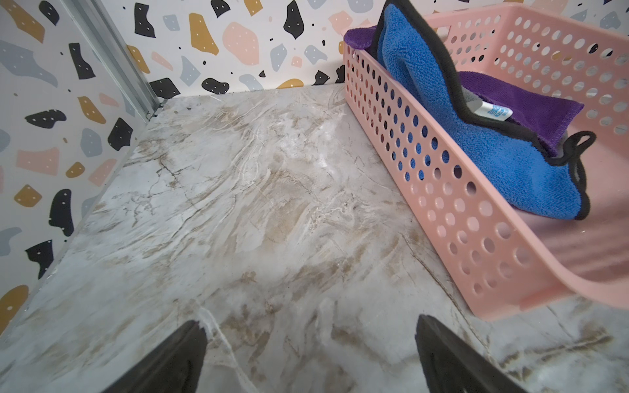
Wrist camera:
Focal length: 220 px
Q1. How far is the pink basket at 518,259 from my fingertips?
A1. 103 millimetres

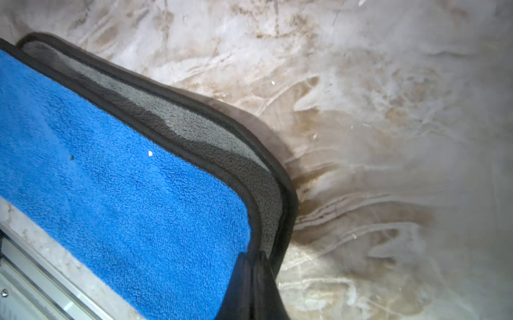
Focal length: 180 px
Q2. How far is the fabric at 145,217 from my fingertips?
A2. 98 millimetres

